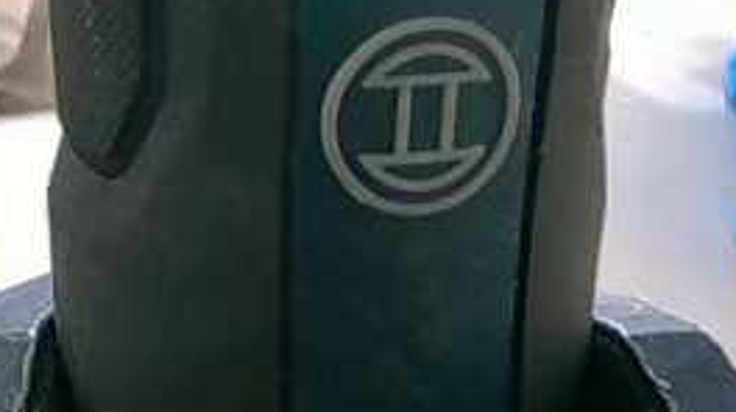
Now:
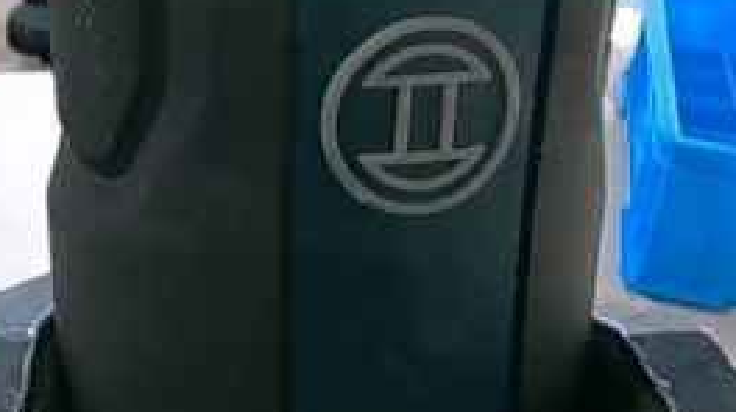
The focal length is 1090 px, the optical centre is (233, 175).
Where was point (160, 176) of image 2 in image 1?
on the gripper
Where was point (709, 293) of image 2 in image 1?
out of view
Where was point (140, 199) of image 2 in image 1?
on the gripper
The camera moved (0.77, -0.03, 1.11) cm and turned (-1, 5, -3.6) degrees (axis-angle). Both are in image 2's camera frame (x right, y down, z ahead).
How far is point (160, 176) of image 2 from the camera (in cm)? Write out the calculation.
Match in image 1: it moves with the camera, so can't triangulate
Depth by eye ≈ 6.3 cm
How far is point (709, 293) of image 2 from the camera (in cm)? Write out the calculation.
Match in image 1: out of view, so can't triangulate
Depth by eye ≈ 47.3 cm
